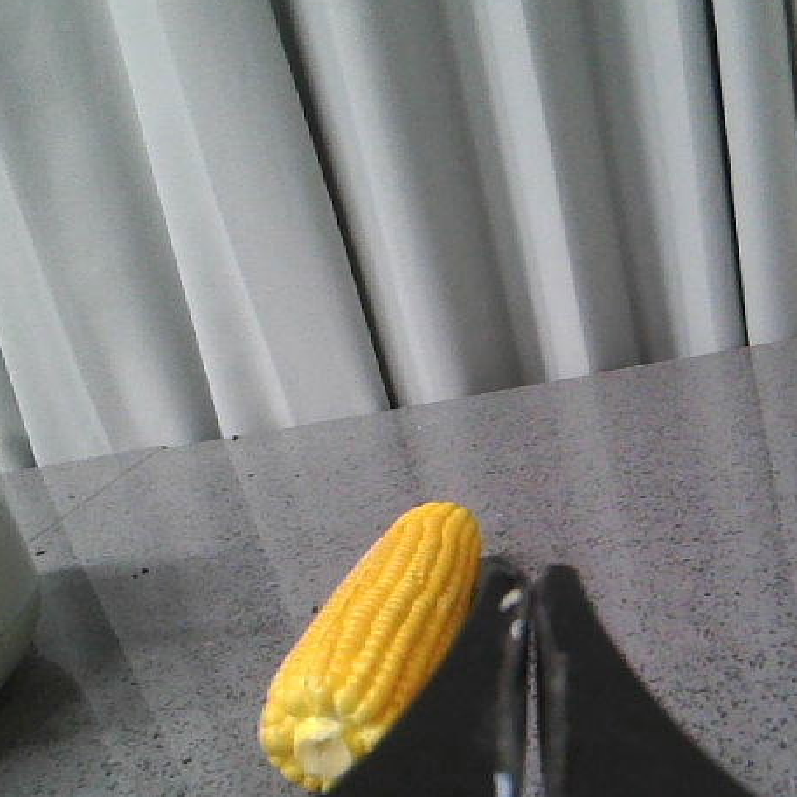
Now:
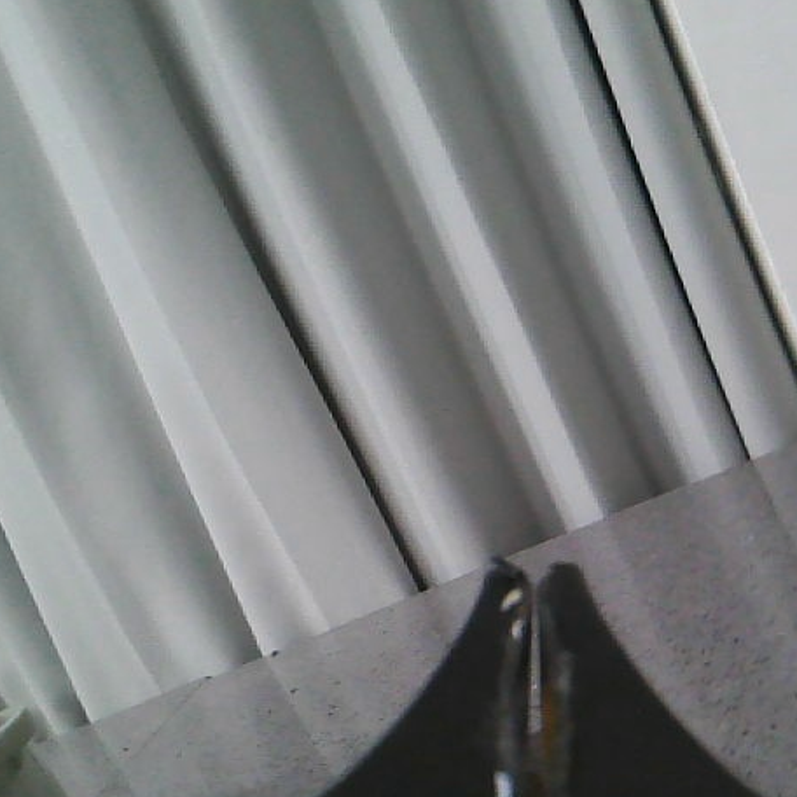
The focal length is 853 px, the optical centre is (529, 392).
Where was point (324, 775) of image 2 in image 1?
[275, 556]
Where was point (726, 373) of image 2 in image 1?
[746, 253]
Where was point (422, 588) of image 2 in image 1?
[394, 405]
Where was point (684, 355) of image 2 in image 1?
[709, 226]
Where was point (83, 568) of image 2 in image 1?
[50, 314]
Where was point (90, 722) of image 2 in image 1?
[37, 466]
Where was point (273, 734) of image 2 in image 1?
[227, 511]
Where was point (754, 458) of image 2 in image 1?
[753, 345]
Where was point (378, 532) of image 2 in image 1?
[359, 341]
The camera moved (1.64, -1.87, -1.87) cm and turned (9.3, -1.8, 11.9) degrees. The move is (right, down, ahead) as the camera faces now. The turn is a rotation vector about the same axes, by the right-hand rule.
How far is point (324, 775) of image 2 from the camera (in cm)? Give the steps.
In image 1: (275, 556)
Lens distortion: small
With the camera's turn undone = (275, 556) rotated by (-9.3, 1.8, -11.9) degrees = (347, 752)
Disparity in x = 347 - 324 = 23 px
Pixels from centre = 347 - 529 = -182 px
Depth = (focal length × move right - pixels from centre × move ahead) / disparity = (853 × 1.64 - (-182) × (-1.87)) / 23 = (1398.92 - 340.34) / 23 = 1058.58 / 23 = 46.0 cm
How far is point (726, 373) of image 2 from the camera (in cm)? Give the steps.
In image 1: (746, 253)
Lens distortion: small
With the camera's turn undone = (746, 253) rotated by (-9.3, 1.8, -11.9) degrees = (752, 347)
Disparity in x = 752 - 726 = 26 px
Pixels from centre = 752 - 529 = 223 px
Depth = (focal length × move right - pixels from centre × move ahead) / disparity = (853 × 1.64 - 223 × (-1.87)) / 26 = (1398.92 - (-417.01)) / 26 = 1815.93 / 26 = 69.8 cm
